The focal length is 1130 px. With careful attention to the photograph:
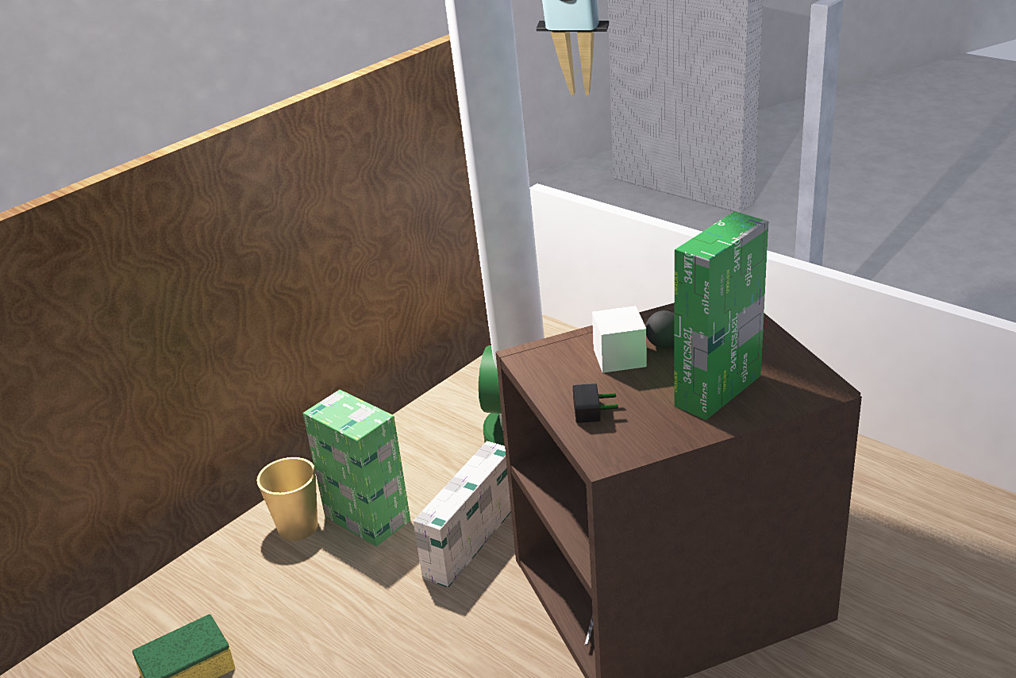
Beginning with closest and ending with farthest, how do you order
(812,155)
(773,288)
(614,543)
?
(614,543), (773,288), (812,155)

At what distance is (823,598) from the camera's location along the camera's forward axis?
123.4 cm

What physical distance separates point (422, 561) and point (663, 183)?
301.0 cm

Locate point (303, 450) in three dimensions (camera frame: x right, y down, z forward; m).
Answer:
(-0.299, 0.163, 1.652)

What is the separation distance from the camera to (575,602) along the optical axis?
4.256ft

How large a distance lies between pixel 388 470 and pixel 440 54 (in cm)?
61.2

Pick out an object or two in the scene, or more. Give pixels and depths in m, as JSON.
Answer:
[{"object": "sponge", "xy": [186, 652], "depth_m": 1.241}, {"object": "plug", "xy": [589, 402], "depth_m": 1.092}]

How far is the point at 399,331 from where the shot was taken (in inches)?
68.11

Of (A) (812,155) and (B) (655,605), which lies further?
(A) (812,155)

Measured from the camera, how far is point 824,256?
368.0 cm

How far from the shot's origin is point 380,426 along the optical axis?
4.457 ft

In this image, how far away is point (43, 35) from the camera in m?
3.434

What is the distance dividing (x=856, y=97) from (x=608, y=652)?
4176mm

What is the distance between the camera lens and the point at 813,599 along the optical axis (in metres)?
1.228

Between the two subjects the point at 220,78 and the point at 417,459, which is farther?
the point at 220,78

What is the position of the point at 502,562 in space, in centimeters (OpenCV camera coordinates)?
(-0.6, 27.3, 138.1)

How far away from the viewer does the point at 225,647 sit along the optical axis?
1246mm

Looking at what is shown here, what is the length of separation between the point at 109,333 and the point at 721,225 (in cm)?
74.0
